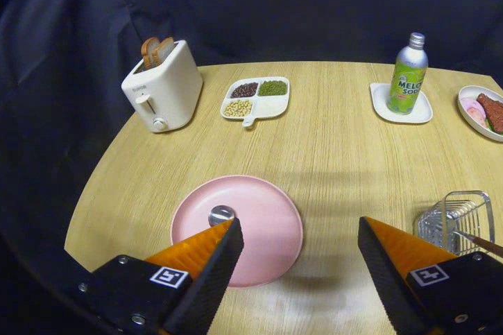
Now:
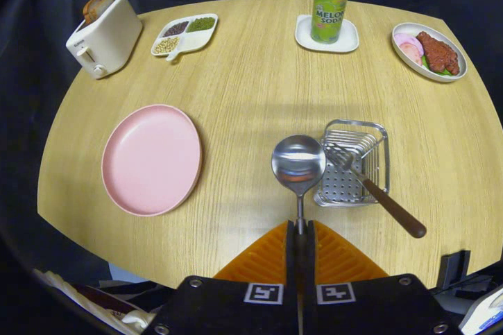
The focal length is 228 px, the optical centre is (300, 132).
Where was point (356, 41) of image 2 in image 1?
[430, 111]
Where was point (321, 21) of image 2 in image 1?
[402, 92]
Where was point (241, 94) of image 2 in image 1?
[333, 168]
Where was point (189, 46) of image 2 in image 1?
[264, 112]
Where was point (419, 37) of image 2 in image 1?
[479, 99]
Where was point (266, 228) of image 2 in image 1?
[368, 298]
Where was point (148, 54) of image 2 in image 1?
[216, 115]
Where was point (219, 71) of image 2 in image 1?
[304, 142]
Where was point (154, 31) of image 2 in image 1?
[218, 89]
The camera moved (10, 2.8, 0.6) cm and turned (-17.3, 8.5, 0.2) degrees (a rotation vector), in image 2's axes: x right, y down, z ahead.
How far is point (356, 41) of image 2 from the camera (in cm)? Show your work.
Same point in image 1: (430, 111)
Lens distortion: too large to triangulate
Estimated depth ≈ 43.7 cm
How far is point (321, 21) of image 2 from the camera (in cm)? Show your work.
Same point in image 1: (402, 92)
Lens distortion: too large to triangulate
Estimated depth ≈ 38.1 cm
